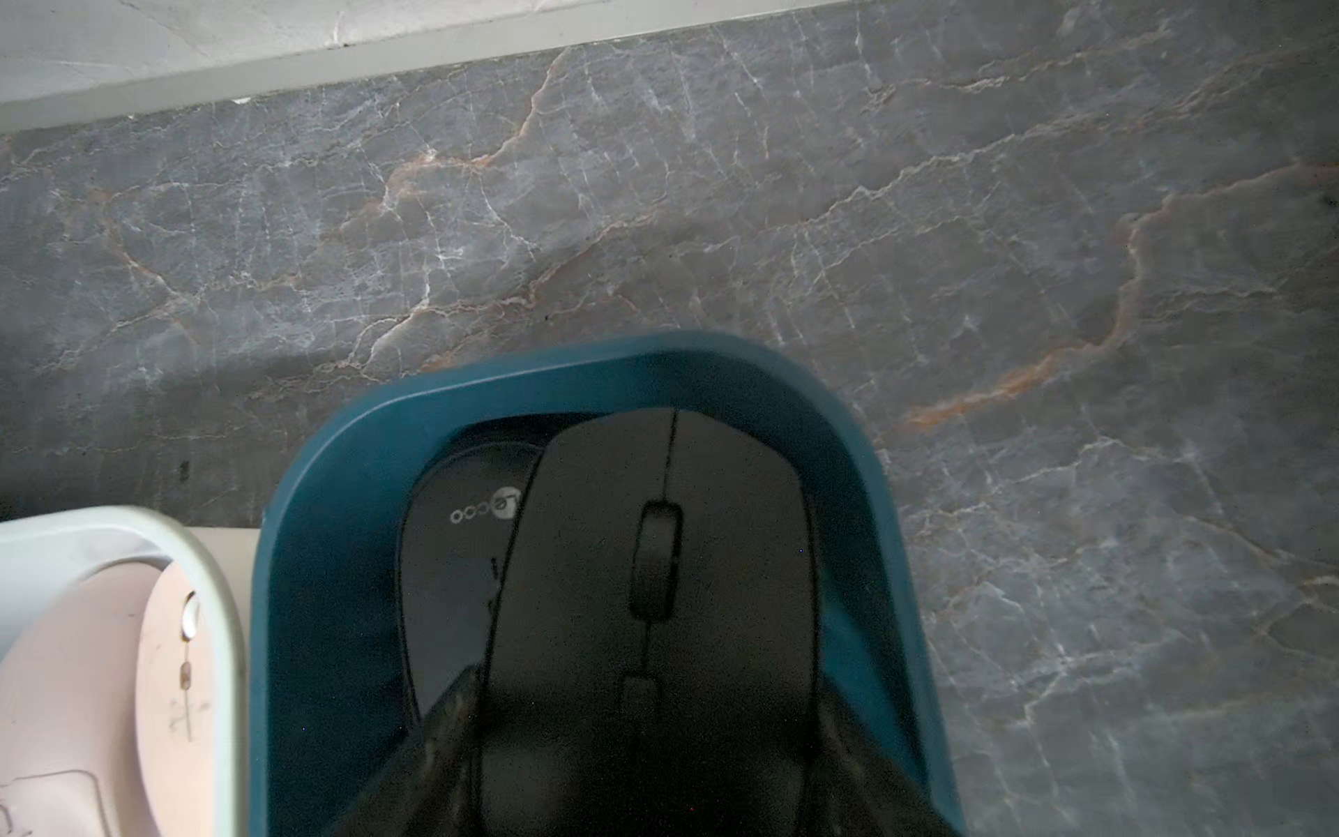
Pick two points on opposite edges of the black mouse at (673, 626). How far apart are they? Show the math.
Physical span: about 5.1 cm
Opposite edges: (494, 616), (817, 635)
Apparent span = sqrt((817 - 494)^2 + (635 - 616)^2) = 324 px
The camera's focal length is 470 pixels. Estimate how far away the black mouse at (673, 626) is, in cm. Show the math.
Depth = focal length * physical span / apparent span = 470 * 5.1 / 324 = 7.4 cm
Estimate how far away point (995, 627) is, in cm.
15.9
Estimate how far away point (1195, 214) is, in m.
0.169
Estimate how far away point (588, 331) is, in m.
0.191
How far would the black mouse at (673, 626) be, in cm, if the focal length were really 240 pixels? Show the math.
Depth = focal length * physical span / apparent span = 240 * 5.1 / 324 = 3.8 cm
